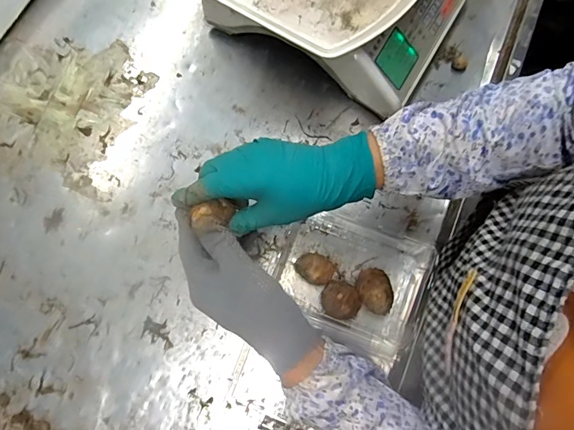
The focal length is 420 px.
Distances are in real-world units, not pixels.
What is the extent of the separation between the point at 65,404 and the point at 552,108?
0.58 meters

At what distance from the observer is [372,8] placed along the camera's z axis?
47.7 cm

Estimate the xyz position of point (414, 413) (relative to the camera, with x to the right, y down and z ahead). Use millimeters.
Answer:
(112, 173, 368)

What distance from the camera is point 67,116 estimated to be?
0.57m

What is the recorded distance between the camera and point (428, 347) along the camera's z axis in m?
0.36

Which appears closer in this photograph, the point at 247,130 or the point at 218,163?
the point at 218,163

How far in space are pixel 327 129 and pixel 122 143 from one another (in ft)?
0.90

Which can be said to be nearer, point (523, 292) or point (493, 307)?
point (523, 292)

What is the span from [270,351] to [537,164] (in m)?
0.27

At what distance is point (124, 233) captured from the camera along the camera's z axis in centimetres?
53.2

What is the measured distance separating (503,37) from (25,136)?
674 mm

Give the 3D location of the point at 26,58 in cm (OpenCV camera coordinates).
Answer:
(-36.2, -21.9, 58.6)

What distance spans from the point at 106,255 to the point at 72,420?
19.3cm

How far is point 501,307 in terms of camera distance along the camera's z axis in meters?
0.26

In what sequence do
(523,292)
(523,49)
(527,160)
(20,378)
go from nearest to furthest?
(523,292), (527,160), (20,378), (523,49)

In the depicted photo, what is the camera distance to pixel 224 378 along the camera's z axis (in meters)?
0.50

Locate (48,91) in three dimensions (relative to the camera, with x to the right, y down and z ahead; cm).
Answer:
(-32.7, -17.0, 57.6)

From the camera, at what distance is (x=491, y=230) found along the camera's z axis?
0.35m

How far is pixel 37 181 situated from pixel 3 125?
96mm

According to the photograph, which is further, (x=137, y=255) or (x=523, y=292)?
(x=137, y=255)

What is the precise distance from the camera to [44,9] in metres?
0.61

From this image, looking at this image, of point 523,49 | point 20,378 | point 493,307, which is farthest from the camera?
point 523,49

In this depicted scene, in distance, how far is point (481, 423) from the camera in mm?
253
